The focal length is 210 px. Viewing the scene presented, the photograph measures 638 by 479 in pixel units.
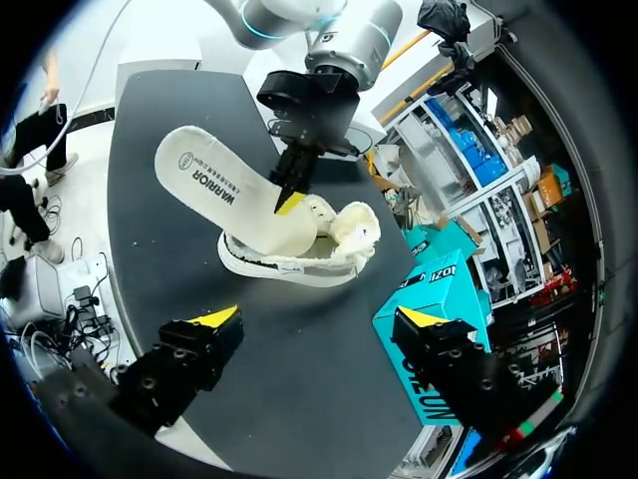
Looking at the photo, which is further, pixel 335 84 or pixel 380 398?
pixel 380 398

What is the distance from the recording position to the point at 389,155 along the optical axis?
230.5cm

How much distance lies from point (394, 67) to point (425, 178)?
4.187ft

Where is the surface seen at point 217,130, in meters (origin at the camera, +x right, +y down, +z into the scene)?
(-0.210, -0.219, 0.352)

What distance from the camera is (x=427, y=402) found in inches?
12.87

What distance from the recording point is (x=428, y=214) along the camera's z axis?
1.787 m

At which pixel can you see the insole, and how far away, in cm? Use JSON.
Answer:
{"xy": [214, 185], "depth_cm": 17.4}

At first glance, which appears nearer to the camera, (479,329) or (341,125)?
(341,125)

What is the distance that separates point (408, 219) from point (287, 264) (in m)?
1.619

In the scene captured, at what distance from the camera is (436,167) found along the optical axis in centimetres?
181.9

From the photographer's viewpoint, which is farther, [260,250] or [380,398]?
[380,398]

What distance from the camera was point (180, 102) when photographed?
1.036 ft

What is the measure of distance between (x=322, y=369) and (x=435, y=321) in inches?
10.65

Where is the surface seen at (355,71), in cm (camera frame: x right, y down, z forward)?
(4.1, -19.2, 18.4)

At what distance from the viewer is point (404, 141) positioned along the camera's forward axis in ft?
6.568

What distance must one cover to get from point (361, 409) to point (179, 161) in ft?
1.489

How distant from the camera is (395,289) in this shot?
48.7cm

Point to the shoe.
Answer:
[299,254]

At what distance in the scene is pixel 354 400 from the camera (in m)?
0.288
